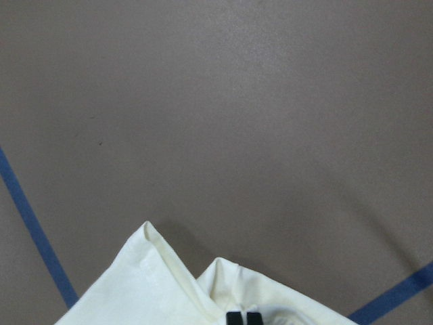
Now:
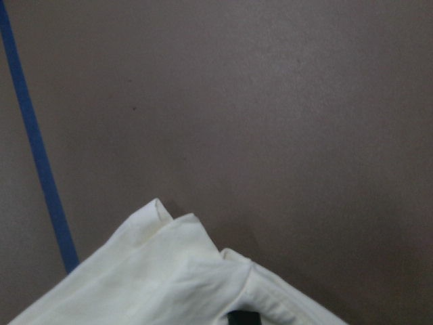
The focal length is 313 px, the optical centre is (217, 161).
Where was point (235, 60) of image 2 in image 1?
[185, 83]
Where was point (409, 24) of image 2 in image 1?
[333, 36]
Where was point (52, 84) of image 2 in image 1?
[16, 123]
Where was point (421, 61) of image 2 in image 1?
[345, 70]
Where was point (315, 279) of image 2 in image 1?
[276, 270]
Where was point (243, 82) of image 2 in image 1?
[195, 103]
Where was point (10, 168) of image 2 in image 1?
out of view
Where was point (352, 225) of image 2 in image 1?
[301, 220]
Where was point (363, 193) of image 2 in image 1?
[307, 192]
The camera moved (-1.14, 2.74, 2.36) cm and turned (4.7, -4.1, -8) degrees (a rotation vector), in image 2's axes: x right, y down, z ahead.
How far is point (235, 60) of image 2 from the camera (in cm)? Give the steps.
Match in image 1: (185, 83)
Lens distortion: small
Corrected for the turn = (185, 83) rotated by (-4.7, 4.1, 8) degrees = (217, 108)
Disparity in y = 108 - 60 = 48 px
Pixels from centre = 108 - 161 = -53 px
Depth = (focal length * move down - pixels from centre * move ahead) / disparity = (313 * 2.74 - (-53) * 2.36) / 48 = (857.62 - (-125.08)) / 48 = 982.7 / 48 = 20.5 cm
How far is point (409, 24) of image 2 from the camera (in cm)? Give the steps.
Match in image 1: (333, 36)
Lens distortion: small
Corrected for the turn = (333, 36) rotated by (-4.7, 4.1, 8) degrees = (370, 80)
Disparity in y = 80 - 24 = 56 px
Pixels from centre = 80 - 161 = -81 px
Depth = (focal length * move down - pixels from centre * move ahead) / disparity = (313 * 2.74 - (-81) * 2.36) / 56 = (857.62 - (-191.16)) / 56 = 1048.78 / 56 = 18.7 cm
